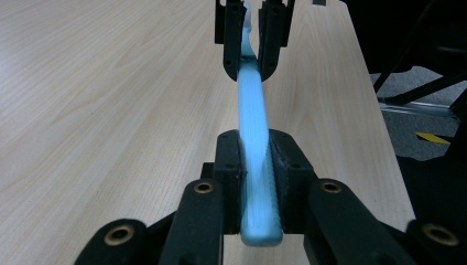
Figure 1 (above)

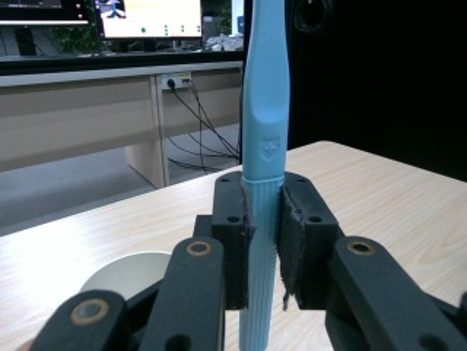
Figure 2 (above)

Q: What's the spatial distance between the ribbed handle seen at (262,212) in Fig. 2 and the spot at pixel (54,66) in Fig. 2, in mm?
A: 1100
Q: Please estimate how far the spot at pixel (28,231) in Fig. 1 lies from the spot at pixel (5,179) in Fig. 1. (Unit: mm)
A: 48
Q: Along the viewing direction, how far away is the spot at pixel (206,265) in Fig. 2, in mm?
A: 65
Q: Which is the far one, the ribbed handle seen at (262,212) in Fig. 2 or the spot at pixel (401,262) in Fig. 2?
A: spot at pixel (401,262) in Fig. 2
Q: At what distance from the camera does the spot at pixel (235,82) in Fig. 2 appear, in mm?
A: 1869
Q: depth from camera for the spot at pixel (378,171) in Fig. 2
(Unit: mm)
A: 572
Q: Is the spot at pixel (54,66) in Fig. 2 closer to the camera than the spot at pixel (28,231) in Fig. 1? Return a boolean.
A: False
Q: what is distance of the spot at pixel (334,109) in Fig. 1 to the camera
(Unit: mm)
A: 205
